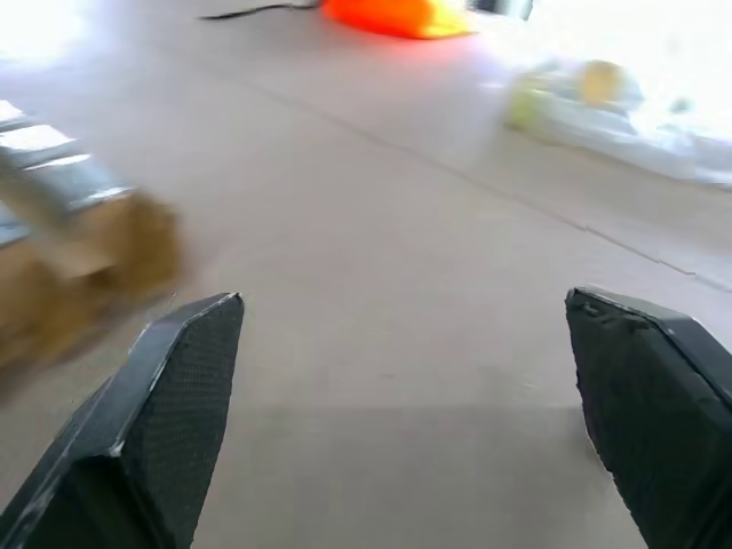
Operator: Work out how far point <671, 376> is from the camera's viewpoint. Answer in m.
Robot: 0.06m
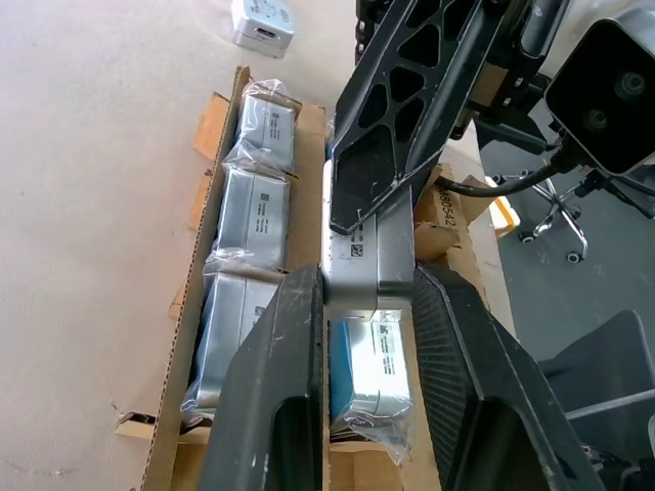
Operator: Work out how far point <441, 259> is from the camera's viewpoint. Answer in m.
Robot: 0.20m
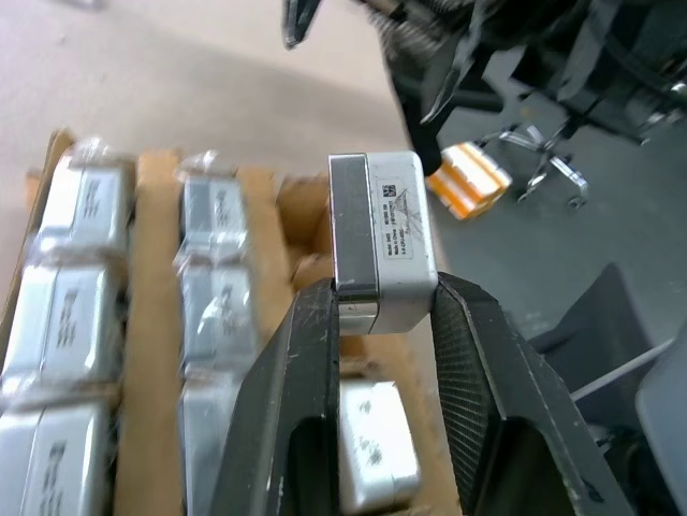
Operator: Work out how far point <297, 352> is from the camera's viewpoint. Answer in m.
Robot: 0.07m
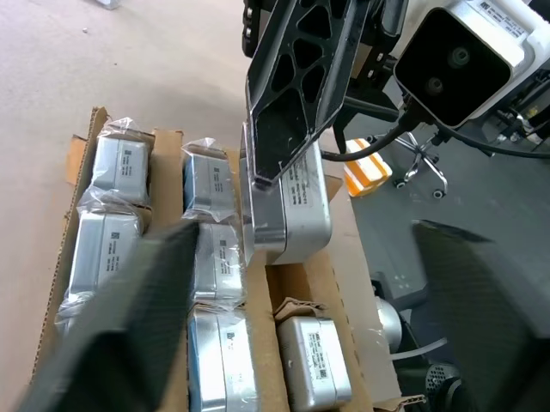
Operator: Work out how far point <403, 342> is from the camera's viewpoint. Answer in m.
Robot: 0.39m
